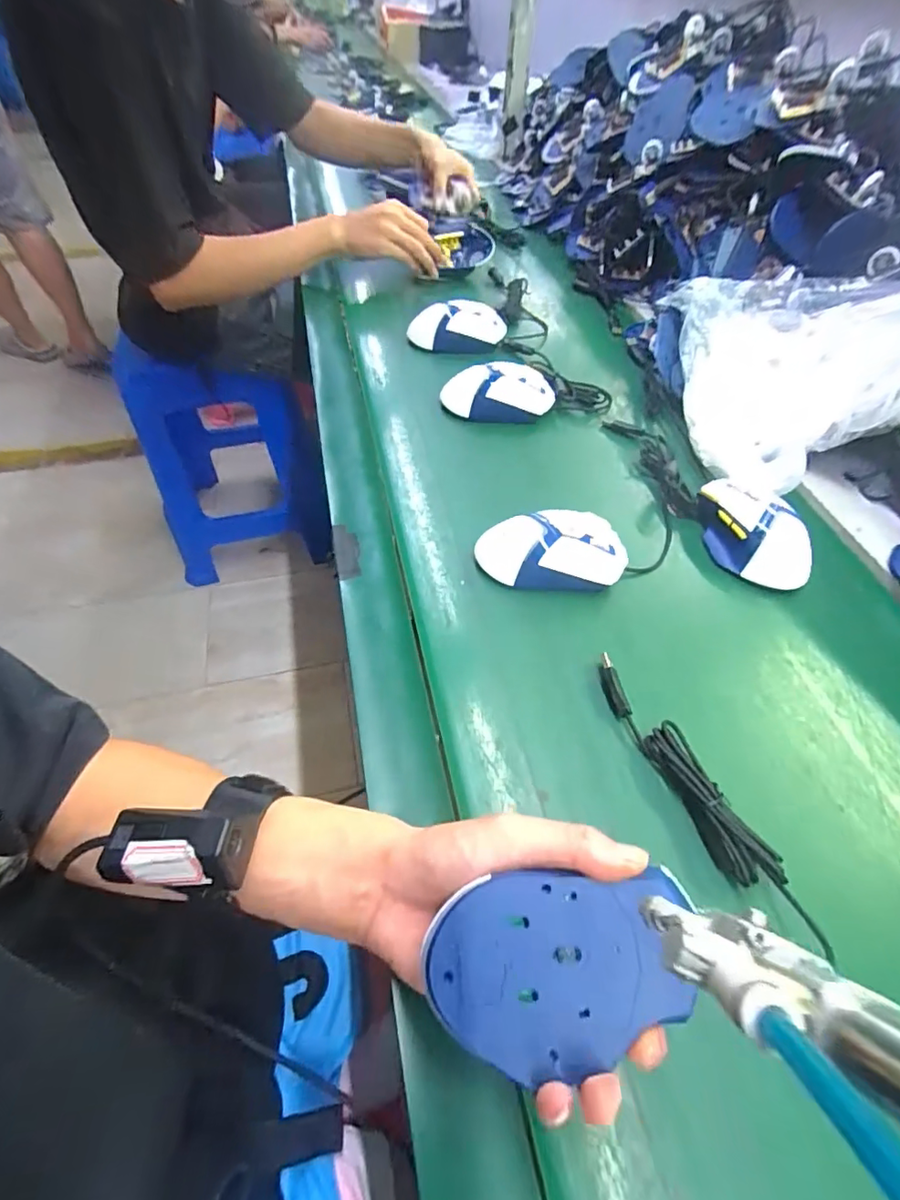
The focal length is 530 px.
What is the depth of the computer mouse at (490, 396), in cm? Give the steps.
Opposite edges: (439, 395), (556, 398)
Actual size ≈ 13.2 cm
Size in the image = √((556 - 439)² + (398 - 395)²) = 117 px
Distance from the camera = focal length × actual size / size in the image = 530 × 13.2 / 117 = 59.8 cm
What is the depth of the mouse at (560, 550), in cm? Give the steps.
Opposite edges: (474, 550), (626, 551)
Actual size ≈ 12.8 cm
Size in the image = √((626 - 474)² + (551 - 550)²) = 152 px
Distance from the camera = focal length × actual size / size in the image = 530 × 12.8 / 152 = 44.6 cm
